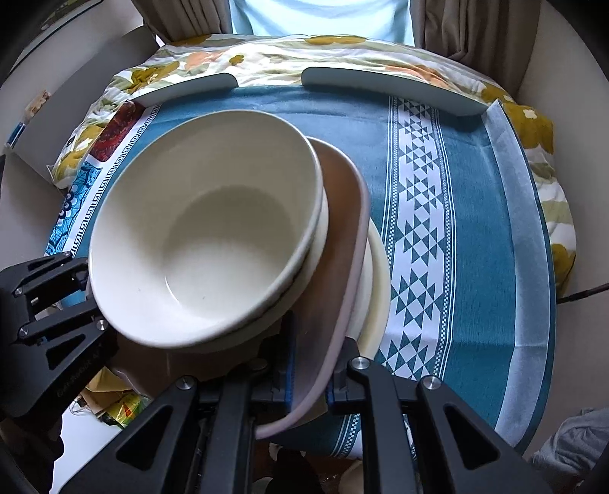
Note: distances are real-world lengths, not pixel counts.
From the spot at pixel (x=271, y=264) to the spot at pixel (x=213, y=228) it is 4 cm.
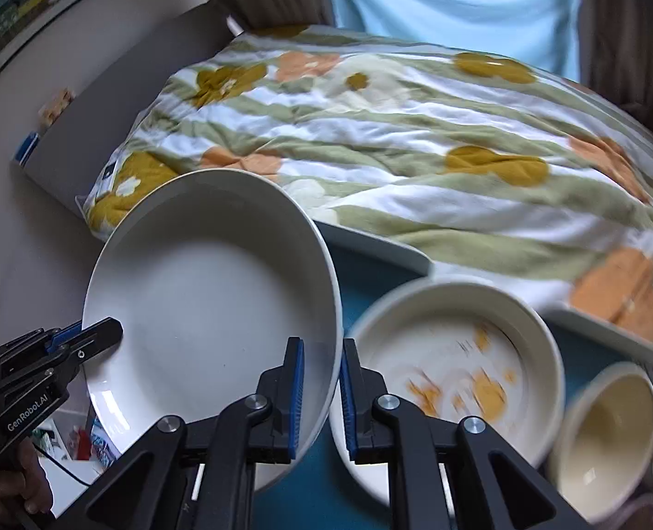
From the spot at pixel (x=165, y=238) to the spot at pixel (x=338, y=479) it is 22 cm.
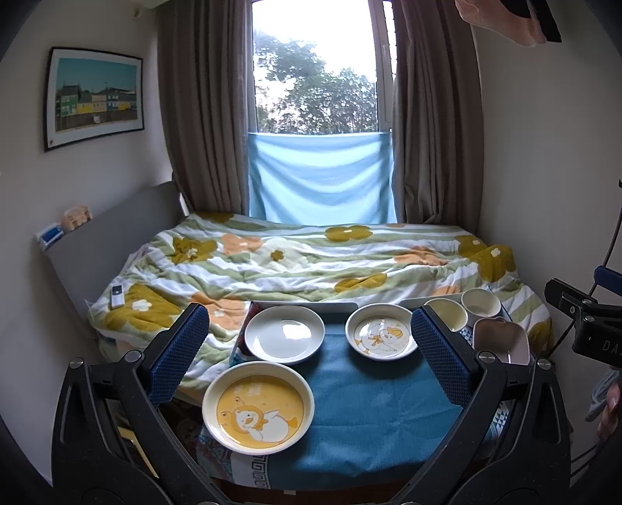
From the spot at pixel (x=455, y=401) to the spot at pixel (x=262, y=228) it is 153 cm.
